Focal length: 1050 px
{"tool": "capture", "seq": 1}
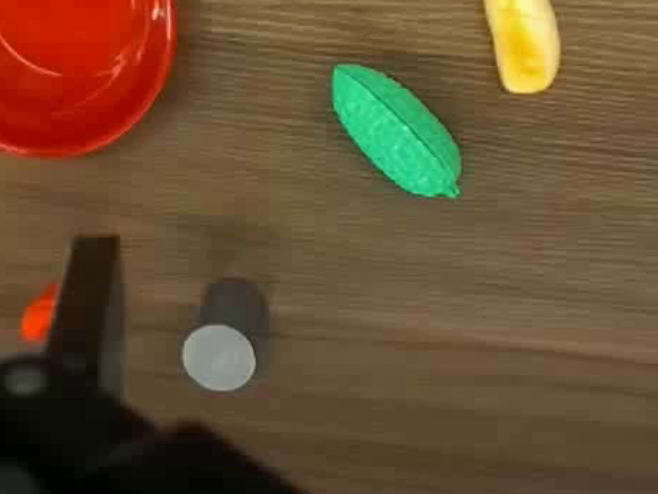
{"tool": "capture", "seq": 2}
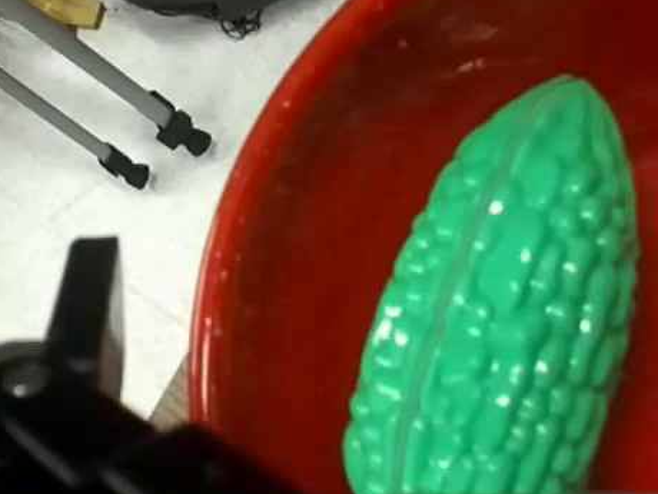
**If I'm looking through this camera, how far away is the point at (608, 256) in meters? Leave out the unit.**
0.194

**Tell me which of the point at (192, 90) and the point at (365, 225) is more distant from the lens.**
point at (192, 90)

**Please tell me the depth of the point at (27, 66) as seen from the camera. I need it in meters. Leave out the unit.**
1.262

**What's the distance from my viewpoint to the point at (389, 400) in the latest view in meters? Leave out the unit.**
0.193

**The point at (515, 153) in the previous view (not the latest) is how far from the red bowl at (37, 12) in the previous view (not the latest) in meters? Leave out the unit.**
0.294

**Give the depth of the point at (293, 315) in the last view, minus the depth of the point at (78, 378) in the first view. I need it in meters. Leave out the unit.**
0.089

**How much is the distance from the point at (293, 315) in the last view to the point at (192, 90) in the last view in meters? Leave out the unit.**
0.974

